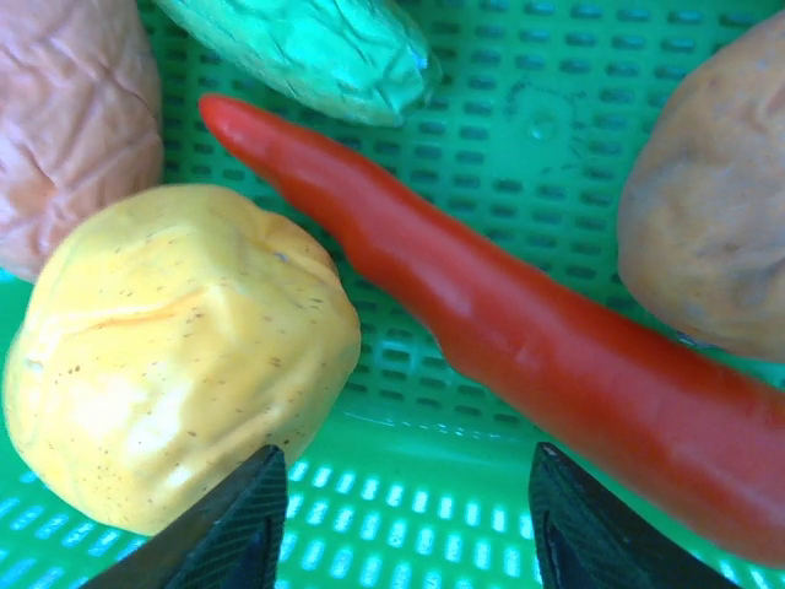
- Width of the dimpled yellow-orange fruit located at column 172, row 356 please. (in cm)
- 6.2 centimeters
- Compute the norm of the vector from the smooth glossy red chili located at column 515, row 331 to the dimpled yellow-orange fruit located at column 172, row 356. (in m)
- 0.072 meters
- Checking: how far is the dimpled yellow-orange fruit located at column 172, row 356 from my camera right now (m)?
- 0.082 meters
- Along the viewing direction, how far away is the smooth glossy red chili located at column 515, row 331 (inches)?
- 4.4 inches
